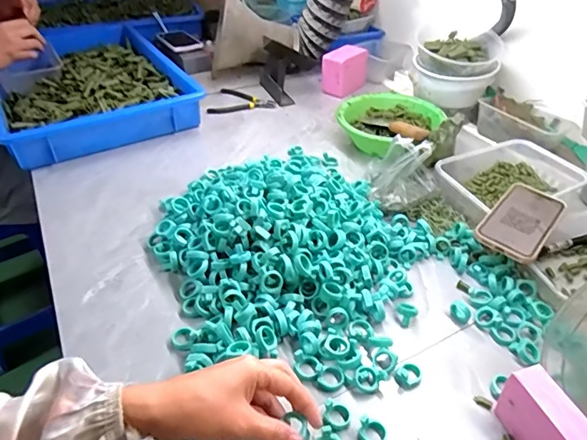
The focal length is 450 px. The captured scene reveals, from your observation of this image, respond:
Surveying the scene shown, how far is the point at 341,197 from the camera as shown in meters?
0.67

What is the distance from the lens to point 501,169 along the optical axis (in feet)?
2.60

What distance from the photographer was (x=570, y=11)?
2.803 feet

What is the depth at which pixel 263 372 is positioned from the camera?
0.39 meters

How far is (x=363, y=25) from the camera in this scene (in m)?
1.24

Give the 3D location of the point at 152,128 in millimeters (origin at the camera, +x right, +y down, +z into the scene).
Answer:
(-278, -181, 898)

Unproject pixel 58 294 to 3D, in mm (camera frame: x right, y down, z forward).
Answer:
(-308, 98, 602)

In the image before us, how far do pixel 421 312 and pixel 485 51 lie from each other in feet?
2.05

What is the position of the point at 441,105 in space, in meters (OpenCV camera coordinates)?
(0.309, -0.241, 0.946)

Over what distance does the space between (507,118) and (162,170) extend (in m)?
0.66

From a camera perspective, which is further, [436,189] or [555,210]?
[436,189]

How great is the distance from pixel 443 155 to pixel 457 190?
0.07 metres

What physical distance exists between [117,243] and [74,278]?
3.12 inches

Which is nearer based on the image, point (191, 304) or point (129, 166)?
point (191, 304)

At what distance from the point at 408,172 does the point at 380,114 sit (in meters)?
0.27

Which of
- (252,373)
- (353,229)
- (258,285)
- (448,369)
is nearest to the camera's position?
(252,373)

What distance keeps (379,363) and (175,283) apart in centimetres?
28.0

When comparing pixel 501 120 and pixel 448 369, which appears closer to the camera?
pixel 448 369

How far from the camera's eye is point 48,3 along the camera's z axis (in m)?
1.49

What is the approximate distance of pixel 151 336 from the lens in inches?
21.10

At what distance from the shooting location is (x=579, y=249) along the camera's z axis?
0.65m

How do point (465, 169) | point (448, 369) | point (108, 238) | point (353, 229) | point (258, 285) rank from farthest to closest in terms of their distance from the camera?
point (465, 169) > point (108, 238) > point (353, 229) > point (258, 285) > point (448, 369)

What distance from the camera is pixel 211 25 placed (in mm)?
1270
